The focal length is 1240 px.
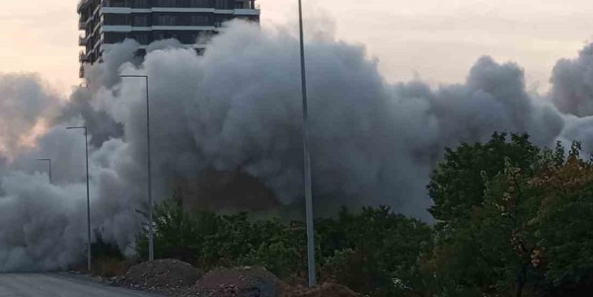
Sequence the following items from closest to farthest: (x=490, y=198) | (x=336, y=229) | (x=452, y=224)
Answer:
(x=490, y=198) → (x=452, y=224) → (x=336, y=229)

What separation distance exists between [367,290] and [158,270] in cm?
1765

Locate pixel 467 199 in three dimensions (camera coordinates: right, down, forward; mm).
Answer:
(8159, 2452, 59849)

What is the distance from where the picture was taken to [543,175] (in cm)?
3543

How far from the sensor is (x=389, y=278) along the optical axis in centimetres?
4505

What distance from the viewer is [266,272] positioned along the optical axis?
45.9 meters

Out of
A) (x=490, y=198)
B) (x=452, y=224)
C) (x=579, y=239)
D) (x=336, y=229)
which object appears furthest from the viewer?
(x=336, y=229)

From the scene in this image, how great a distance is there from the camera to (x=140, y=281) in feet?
195

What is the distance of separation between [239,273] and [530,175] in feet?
39.2

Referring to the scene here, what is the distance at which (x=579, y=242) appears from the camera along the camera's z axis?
3290cm

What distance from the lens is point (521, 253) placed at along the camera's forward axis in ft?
118

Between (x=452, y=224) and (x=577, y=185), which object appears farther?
(x=452, y=224)

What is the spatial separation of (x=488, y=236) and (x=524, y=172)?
5.88 m

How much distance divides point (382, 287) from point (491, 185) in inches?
233

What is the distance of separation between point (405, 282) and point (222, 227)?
30.9 meters

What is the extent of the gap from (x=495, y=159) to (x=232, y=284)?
20541 mm

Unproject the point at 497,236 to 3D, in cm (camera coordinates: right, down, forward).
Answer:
(603, 263, 3755)

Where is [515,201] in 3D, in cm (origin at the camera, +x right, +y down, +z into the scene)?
(665, 162, 3808)

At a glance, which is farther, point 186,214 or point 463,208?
point 186,214

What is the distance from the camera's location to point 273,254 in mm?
58791

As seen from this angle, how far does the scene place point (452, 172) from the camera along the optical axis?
62696 millimetres

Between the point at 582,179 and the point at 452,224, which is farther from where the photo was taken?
the point at 452,224

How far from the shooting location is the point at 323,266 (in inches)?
1915
